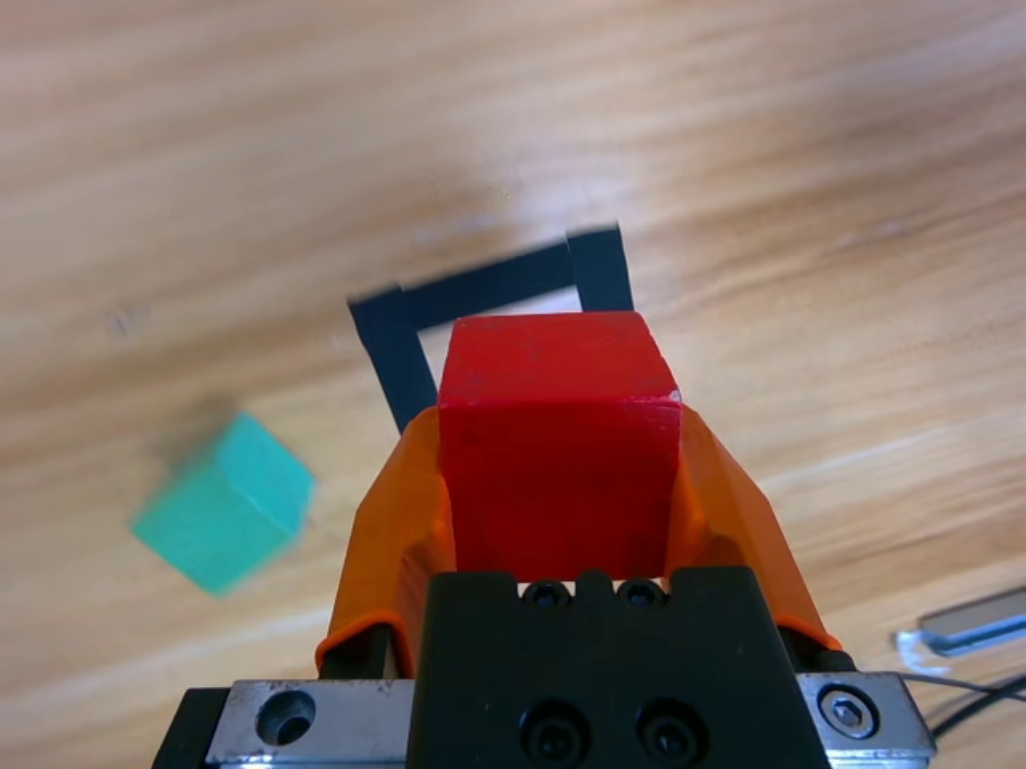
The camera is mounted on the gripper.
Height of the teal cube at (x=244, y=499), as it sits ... 4.1 centimeters
